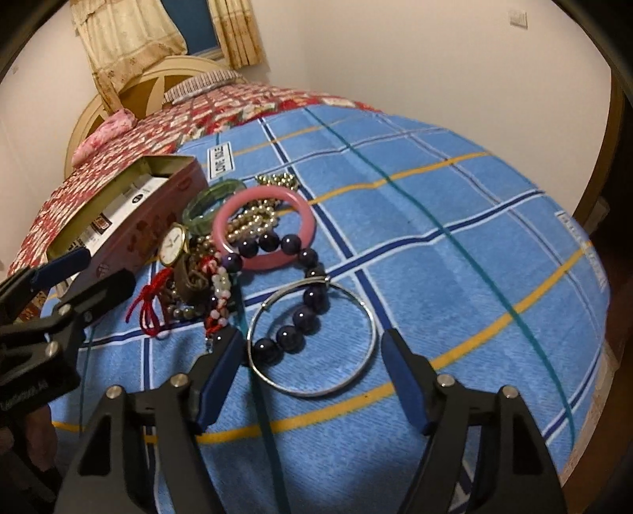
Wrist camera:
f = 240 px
### What's the z-distance of the surface at (447, 203) from the camera, in meters? A rough figure will do.
0.17 metres

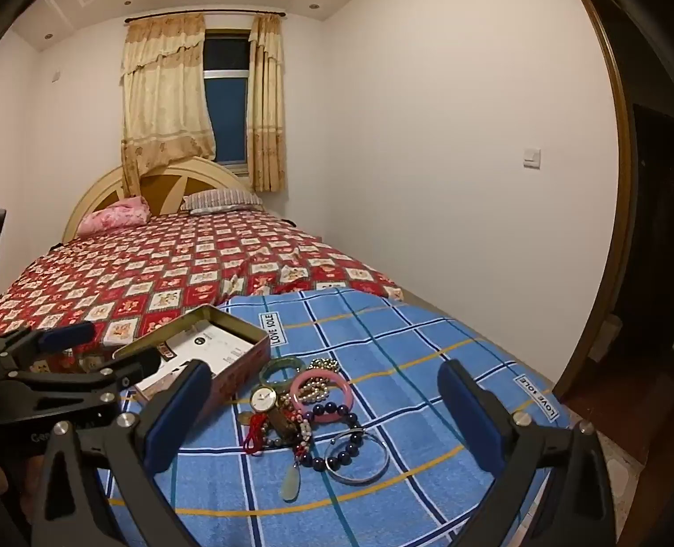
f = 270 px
### What's the z-distance of the surface at (457, 242) from the camera, in meters? A rough figure will do.
1.38 metres

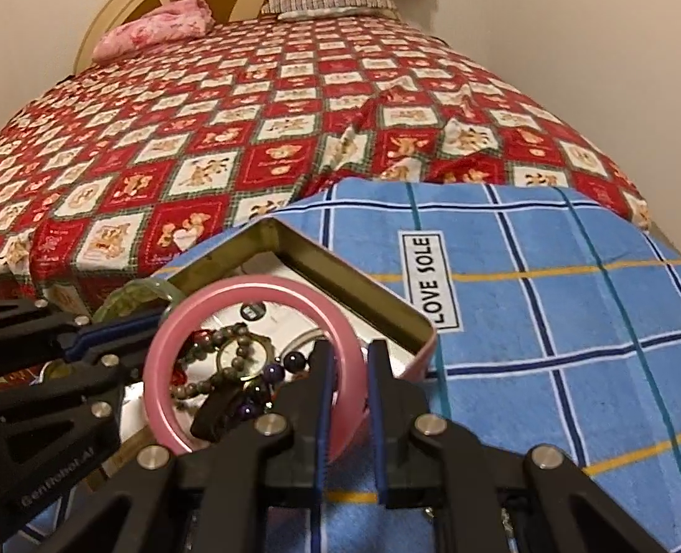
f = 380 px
### What's the z-distance of the surface at (143, 47) from the camera, in meters? A rough figure will do.
1.35 metres

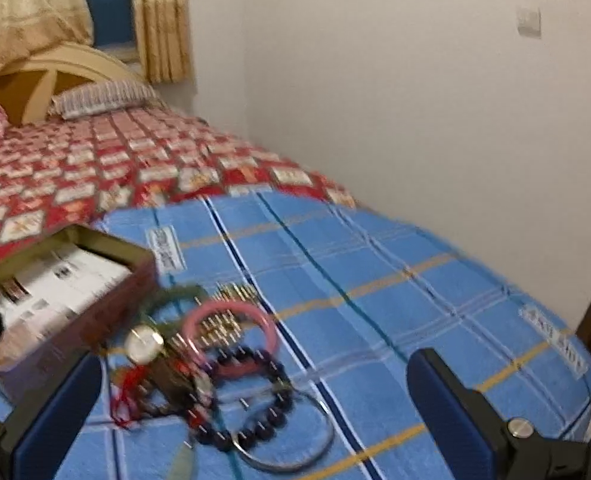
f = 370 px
### What's the z-distance of the surface at (420, 85) from the camera, in meters? A rough figure will do.
1.31 metres

